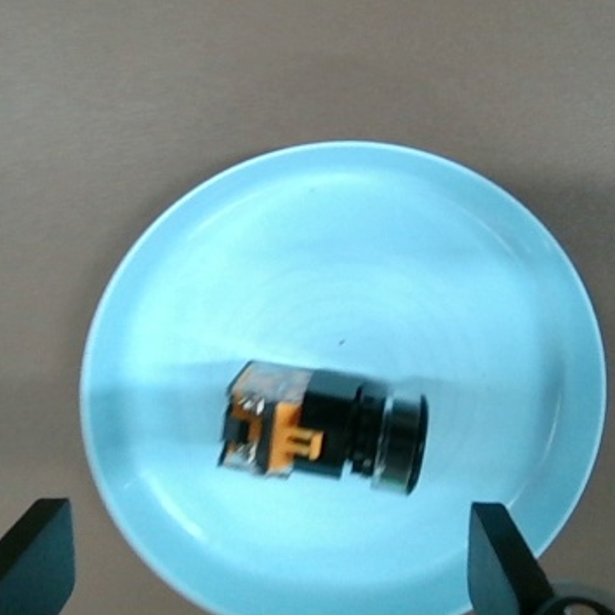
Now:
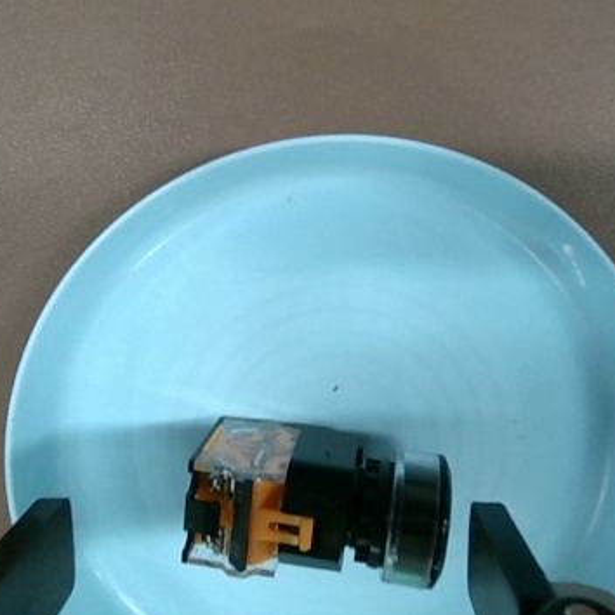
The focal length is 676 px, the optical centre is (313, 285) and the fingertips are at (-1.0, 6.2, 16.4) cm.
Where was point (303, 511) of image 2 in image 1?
[314, 427]
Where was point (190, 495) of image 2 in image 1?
[227, 414]
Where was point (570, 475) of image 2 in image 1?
[527, 420]
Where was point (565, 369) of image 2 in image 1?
[525, 336]
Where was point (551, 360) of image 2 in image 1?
[514, 328]
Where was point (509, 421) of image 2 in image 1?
[480, 374]
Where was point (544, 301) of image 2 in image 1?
[511, 280]
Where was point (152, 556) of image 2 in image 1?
[190, 468]
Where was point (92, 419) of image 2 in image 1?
[149, 358]
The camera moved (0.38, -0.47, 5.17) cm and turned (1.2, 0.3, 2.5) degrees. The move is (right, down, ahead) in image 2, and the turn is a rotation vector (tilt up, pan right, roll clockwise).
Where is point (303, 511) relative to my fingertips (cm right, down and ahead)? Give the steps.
Same point in image 1: (314, 427)
Lens distortion: small
With the camera's turn undone = (314, 427) rotated by (-1.2, -0.3, -2.5) degrees = (317, 442)
Disparity in y = 442 - 511 = -69 px
Pixels from centre = 442 - 285 = 157 px
Depth = (focal length * move down - pixels from centre * move ahead) / disparity = (676 * (-0.47) - 157 * 5.17) / (-69) = (-317.72 - 811.69) / (-69) = -1129.41 / (-69) = 16.4 cm
Right of the camera = (x - centre x) * depth / focal length = (303 - 313) * 16.4 / 676 = -0.2 cm
Down from the camera = (y - centre y) * depth / focal length = (511 - 285) * 16.4 / 676 = 5.5 cm
From the fingertips = (right, down, depth) - fingertips = (-0.2, 5.5, 16.4) - (-1.0, 6.2, 16.4) = (0.8, -0.7, 0.0) cm
Between the fingers? yes
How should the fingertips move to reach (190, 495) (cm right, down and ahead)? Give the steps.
Same point in image 1: (227, 414)
Lens distortion: small
With the camera's turn undone = (227, 414) rotated by (-1.2, -0.3, -2.5) degrees = (229, 433)
Disparity in y = 433 - 495 = -62 px
Pixels from centre = 433 - 285 = 148 px
Depth = (focal length * move down - pixels from centre * move ahead) / disparity = (676 * (-0.47) - 148 * 5.17) / (-62) = (-317.72 - 765.16) / (-62) = -1082.88 / (-62) = 17.5 cm
Right of the camera = (x - centre x) * depth / focal length = (190 - 313) * 17.5 / 676 = -3.2 cm
Down from the camera = (y - centre y) * depth / focal length = (495 - 285) * 17.5 / 676 = 5.4 cm
From the fingertips = (right, down, depth) - fingertips = (-3.2, 5.4, 17.5) - (-1.0, 6.2, 16.4) = (-2.2, -0.8, 1.1) cm
Between the fingers? maybe
